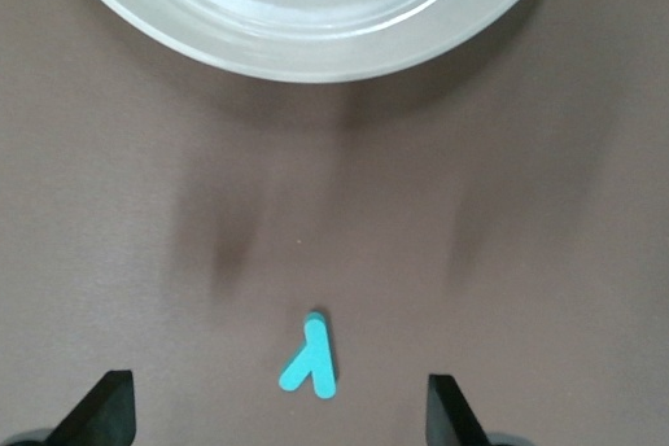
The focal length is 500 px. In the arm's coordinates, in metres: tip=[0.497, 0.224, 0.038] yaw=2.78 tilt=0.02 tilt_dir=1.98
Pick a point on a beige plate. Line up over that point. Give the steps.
Beige plate: pixel (328, 34)
Going straight down, the gripper lands at: (289, 333)
Error right in the image ≈ 0.016 m
Error up in the image ≈ 0.117 m
Image right, in the arm's axes = (cos(yaw), sin(yaw)) = (cos(2.78), sin(2.78)) = (-0.935, 0.354)
Image up, in the arm's axes = (-sin(yaw), cos(yaw)) = (-0.354, -0.935)
Move = error right × image right + error up × image up = 0.016 × (-0.935, 0.354) + 0.117 × (-0.354, -0.935) = (-0.056, -0.104) m
New position = tip + move = (0.497, 0.224) + (-0.056, -0.104) = (0.441, 0.120) m
Distance to move = √((-0.056)² + (-0.104)²) = 0.118 m
Lined up to begin with (within 0.02 m)? 0.118 ≥ 0.02, so no
